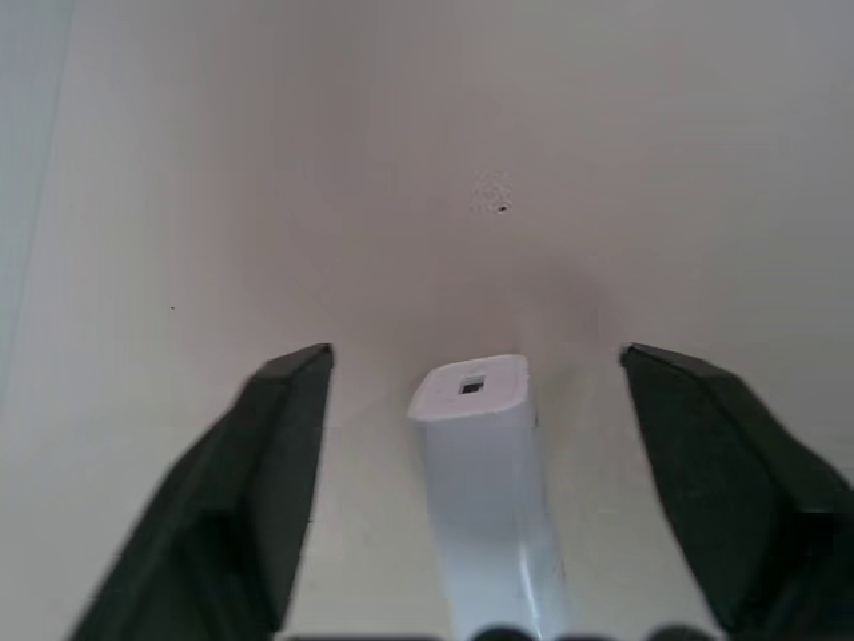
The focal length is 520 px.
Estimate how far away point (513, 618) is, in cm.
10.0
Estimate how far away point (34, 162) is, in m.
0.158
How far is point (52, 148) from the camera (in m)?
0.156
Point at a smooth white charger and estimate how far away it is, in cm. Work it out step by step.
Pixel: (483, 468)
Opposite edges: (429, 514), (545, 493)
Span in pixels = sqrt((545 - 429)**2 + (514 - 493)**2) = 118 px
Real span ~ 2.3 cm
Depth = focal length * real span / span in pixels = 520 * 2.3 / 118 = 10.1 cm
